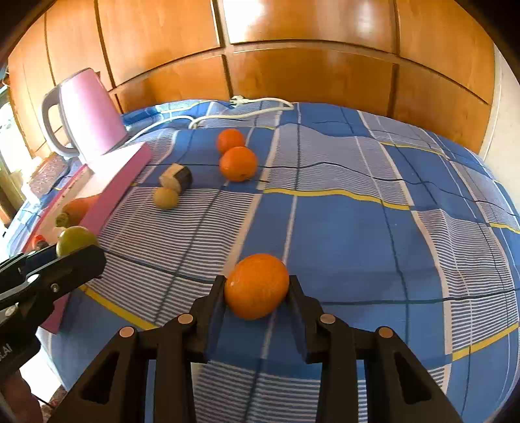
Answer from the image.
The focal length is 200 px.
(1) Give me the range from the camera to the orange.
Solution: 3.8 in
(2) 3.4 in wide hole, the orange pass or not
Reply YES or NO.
Solution: YES
